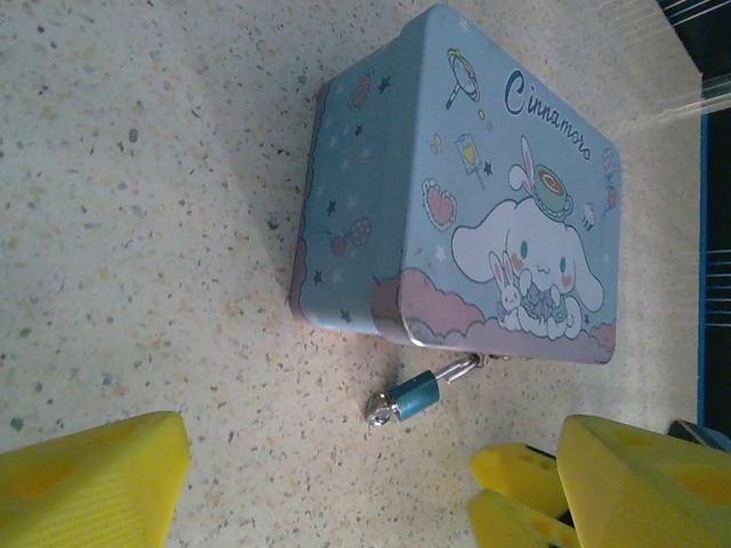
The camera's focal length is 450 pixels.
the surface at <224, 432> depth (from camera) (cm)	18.2
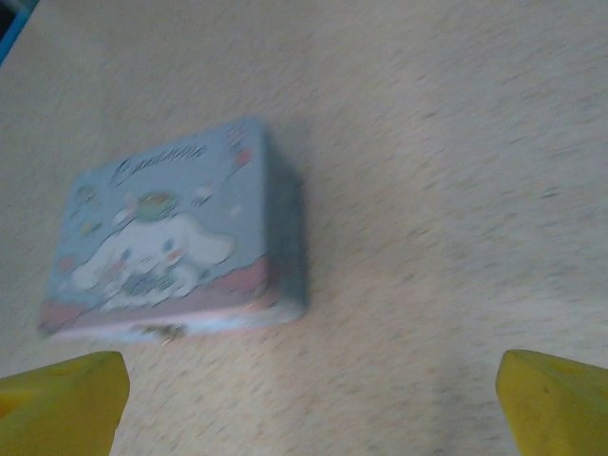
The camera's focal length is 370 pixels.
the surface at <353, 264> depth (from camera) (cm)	26.3
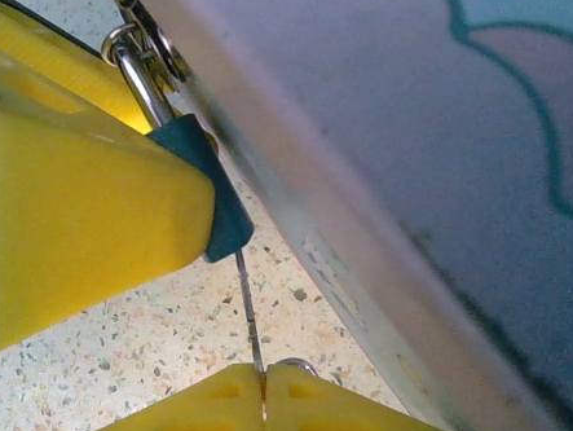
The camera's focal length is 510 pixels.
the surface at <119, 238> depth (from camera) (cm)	7.1
